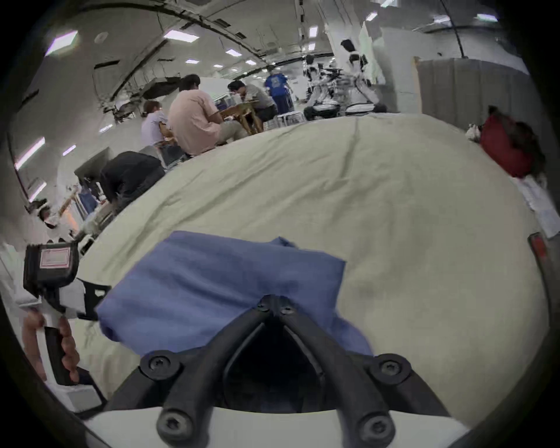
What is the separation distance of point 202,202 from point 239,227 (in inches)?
6.33

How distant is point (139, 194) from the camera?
0.830m

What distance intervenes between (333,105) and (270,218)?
3788 mm

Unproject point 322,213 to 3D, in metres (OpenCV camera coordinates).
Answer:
(0.056, -0.014, 0.213)

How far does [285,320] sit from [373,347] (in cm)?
8.1

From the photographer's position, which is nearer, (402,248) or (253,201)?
(402,248)

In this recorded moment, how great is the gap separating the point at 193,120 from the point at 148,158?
526mm

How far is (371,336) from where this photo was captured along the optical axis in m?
0.096

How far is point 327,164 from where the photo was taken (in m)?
0.315

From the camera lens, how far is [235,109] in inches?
59.58

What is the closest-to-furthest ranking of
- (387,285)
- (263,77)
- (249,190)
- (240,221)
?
(387,285)
(240,221)
(249,190)
(263,77)

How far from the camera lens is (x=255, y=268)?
0.468 ft

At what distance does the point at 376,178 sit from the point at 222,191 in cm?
30.9

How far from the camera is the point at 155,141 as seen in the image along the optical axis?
1.256 m

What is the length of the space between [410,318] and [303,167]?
31.6 cm

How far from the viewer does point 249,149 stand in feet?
1.929

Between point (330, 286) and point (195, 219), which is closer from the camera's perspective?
point (330, 286)

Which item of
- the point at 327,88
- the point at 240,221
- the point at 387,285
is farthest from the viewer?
the point at 327,88

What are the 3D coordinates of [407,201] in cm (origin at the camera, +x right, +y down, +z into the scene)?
(17.5, -3.1, 18.3)

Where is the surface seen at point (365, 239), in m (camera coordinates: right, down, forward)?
(0.092, 0.016, 0.165)

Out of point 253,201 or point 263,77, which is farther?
point 263,77

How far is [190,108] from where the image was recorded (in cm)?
106.6

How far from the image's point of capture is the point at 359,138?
1.295ft
